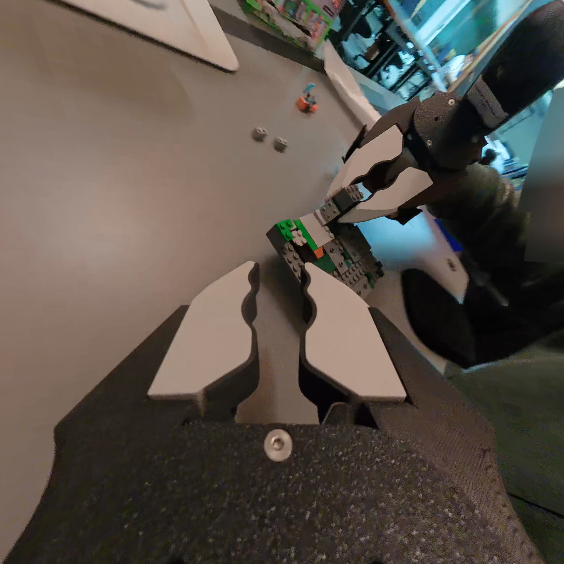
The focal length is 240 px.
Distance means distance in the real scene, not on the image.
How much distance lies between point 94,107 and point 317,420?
291 millimetres

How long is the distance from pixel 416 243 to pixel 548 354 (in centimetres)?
27.1

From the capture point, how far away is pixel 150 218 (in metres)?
0.17

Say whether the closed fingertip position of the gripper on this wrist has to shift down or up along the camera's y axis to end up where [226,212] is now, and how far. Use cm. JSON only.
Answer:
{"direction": "up", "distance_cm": 5.3}

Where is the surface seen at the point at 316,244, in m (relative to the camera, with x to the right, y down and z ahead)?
(0.031, -0.034, 0.212)

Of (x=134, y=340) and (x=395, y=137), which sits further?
(x=395, y=137)

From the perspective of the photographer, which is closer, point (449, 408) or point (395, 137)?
point (449, 408)

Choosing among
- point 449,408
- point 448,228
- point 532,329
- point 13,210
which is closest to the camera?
point 449,408

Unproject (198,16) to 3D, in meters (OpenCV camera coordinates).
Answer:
(-0.102, -0.327, 0.291)

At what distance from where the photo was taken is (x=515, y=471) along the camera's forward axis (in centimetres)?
19.0

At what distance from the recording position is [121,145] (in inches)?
6.89

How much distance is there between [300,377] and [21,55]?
0.866 ft

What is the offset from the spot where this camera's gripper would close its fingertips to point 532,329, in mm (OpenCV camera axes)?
(678, 138, 496)

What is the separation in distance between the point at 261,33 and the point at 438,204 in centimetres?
40.1

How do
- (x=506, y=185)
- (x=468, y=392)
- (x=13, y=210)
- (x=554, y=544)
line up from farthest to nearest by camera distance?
(x=506, y=185)
(x=468, y=392)
(x=554, y=544)
(x=13, y=210)

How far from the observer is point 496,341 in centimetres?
53.9

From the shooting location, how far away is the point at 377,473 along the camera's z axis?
1.79 inches

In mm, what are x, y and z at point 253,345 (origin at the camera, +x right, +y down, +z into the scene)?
(-9, 20, 76)

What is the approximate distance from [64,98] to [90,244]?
11.2 cm

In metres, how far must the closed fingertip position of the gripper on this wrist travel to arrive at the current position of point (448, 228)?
0.32

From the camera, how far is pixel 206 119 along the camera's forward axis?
239mm

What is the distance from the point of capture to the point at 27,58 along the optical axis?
0.16 meters

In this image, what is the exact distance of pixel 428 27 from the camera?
175.69 inches

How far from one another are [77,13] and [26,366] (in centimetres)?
27.5

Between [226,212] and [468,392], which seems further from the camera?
[468,392]

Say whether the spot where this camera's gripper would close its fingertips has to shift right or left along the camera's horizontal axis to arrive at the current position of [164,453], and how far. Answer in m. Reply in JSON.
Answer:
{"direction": "left", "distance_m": 0.022}

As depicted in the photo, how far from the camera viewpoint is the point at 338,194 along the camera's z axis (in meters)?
0.21
